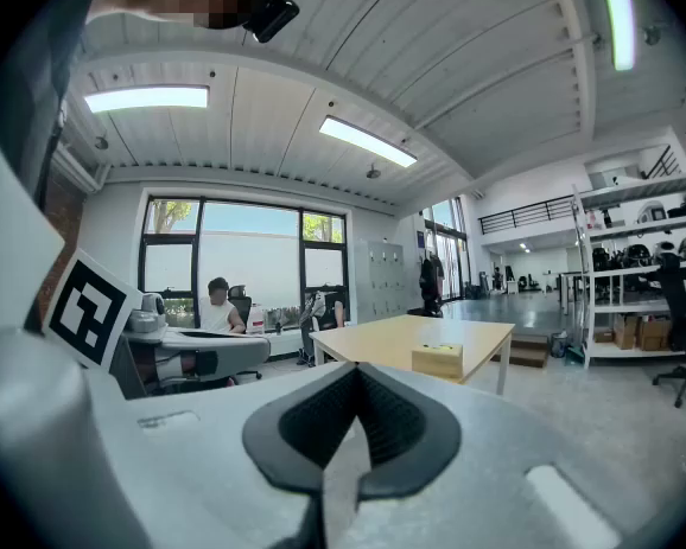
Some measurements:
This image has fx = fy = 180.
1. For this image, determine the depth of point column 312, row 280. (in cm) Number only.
293
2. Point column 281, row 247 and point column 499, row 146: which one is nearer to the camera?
point column 499, row 146
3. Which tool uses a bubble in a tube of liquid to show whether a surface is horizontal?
A spirit level uses a bubble to show whether a surface is horizontal.
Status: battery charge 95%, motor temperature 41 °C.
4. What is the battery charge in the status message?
The battery charge is 95%.
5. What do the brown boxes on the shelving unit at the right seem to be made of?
They seem to be made of cardboard.
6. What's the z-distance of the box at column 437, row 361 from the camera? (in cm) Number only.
47
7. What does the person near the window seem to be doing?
The person seems to be sitting at a work area by the window.
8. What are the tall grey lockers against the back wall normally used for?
Lockers are normally used for storing personal belongings or equipment securely.
